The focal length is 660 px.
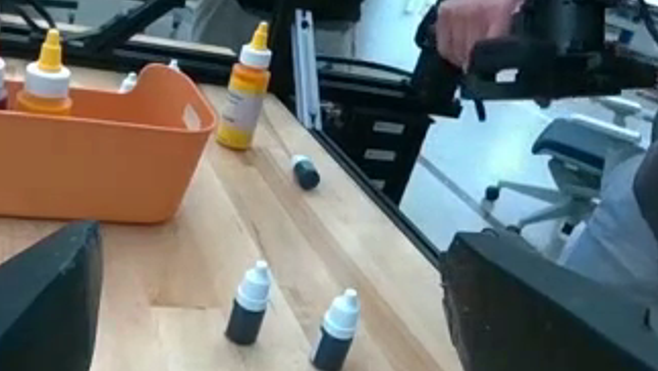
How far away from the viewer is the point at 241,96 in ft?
2.064

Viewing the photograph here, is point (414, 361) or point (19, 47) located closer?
point (414, 361)

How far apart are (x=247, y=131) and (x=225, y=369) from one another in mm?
306

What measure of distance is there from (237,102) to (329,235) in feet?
0.579

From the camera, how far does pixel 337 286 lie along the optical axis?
478mm

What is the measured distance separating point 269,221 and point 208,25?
1.618 ft

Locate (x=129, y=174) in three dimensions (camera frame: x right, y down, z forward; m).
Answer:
(-0.134, -0.007, 0.430)

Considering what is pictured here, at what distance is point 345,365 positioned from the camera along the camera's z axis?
0.412 m

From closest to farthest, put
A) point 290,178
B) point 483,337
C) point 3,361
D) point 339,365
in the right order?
point 3,361
point 483,337
point 339,365
point 290,178

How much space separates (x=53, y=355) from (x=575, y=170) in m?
2.426

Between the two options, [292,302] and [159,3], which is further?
[159,3]

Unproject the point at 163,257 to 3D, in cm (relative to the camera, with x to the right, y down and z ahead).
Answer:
(-11.3, 5.0, 44.4)

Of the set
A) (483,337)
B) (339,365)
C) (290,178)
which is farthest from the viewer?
(290,178)

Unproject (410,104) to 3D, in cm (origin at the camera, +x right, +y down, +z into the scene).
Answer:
(12.6, -13.1, 109.0)

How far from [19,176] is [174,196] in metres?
0.107

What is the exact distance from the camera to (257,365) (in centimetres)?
38.6

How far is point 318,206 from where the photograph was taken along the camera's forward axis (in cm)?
56.6

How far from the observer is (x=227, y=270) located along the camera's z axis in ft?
1.492

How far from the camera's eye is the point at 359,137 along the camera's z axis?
1.099 m

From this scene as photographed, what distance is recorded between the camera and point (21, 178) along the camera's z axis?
399mm

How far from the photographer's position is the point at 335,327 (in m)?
0.390

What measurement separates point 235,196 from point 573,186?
79.84 inches

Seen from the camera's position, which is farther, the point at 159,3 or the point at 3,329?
the point at 159,3
